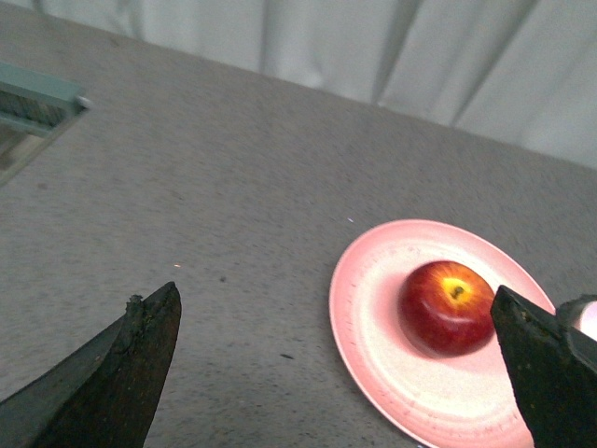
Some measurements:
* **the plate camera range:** 32.7cm
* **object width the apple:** 7.6cm
